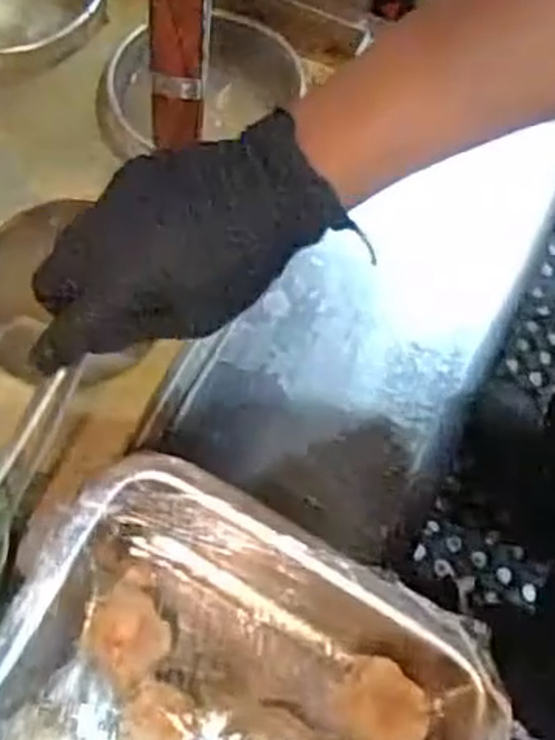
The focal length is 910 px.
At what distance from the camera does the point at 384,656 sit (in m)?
0.500

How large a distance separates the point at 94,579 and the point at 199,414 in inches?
4.16

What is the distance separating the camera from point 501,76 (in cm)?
35.6

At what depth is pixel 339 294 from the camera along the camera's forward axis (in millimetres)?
574

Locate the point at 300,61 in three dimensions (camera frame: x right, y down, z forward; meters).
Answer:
(0.018, -0.219, 0.627)

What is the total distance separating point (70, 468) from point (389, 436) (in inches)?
7.31

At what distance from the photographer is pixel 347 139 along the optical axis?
0.373 m

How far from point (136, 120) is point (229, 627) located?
1.041ft

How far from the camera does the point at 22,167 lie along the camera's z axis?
0.584 metres

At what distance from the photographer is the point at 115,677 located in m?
0.476

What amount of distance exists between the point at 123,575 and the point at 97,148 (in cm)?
27.1

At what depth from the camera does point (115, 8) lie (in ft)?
2.070

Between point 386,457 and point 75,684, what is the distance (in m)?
0.209

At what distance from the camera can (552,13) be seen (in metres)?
0.340

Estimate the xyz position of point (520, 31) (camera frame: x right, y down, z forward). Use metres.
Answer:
(0.093, -0.130, 0.345)

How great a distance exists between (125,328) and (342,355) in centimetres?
18.7

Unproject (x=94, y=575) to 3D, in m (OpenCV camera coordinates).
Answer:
(-0.099, 0.106, 0.504)

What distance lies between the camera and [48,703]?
466 mm
